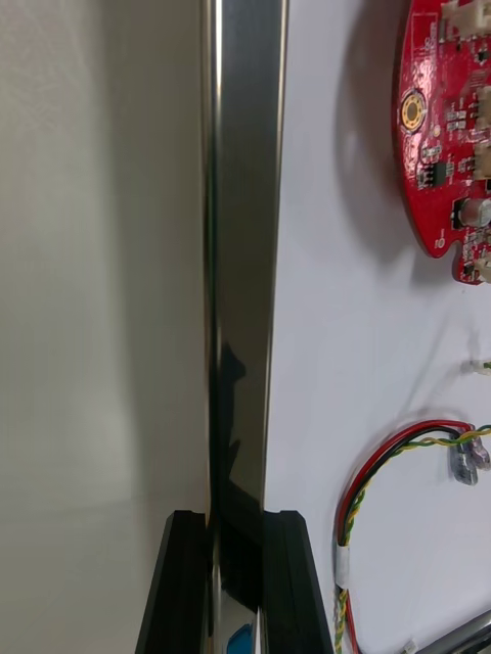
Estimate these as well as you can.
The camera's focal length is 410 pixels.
Q: Could you check which is nearer to the camera, the spot at <335, 110> or the spot at <451, 613>?
[A] the spot at <451, 613> [B] the spot at <335, 110>
A: B
Q: How far back from the lens is the spot at <455, 468>?
[A] 0.179 m [B] 0.101 m [C] 0.564 m [D] 0.318 m
A: A
Q: The spot at <356, 431> farther than the spot at <336, 231> by?
[A] 0.135 m [B] 0.068 m [C] 0.034 m
A: C
Q: Please tell me the depth of the spot at <402, 476> as seen from the camera.
[A] 0.238 m [B] 0.169 m [C] 0.336 m
A: B
Q: distance camera the spot at <307, 503>
[A] 0.302 m [B] 0.079 m [C] 0.154 m
A: C
